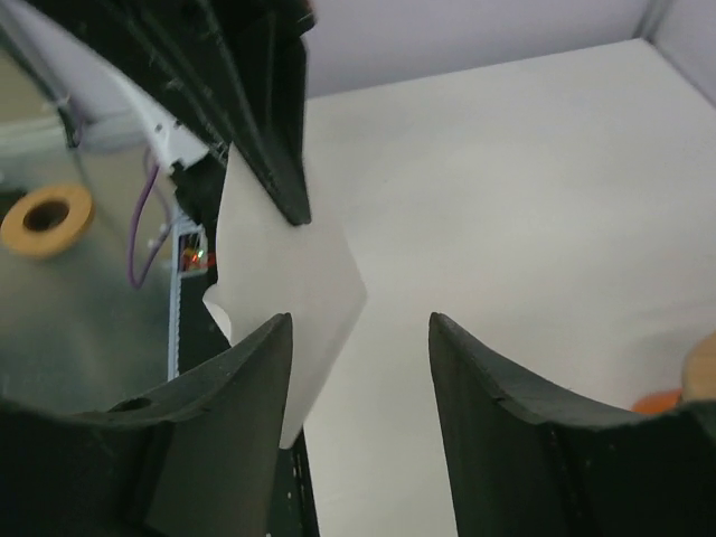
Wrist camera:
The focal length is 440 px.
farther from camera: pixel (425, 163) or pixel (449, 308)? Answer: Pixel (425, 163).
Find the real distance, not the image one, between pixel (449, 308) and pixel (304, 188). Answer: 367mm.
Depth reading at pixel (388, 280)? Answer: 545mm.
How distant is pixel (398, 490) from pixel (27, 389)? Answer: 428mm.
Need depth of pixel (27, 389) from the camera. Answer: 491mm.
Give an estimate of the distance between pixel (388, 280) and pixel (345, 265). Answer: 336mm.
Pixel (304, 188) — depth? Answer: 184mm.
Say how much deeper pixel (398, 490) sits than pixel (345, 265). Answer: 208mm.
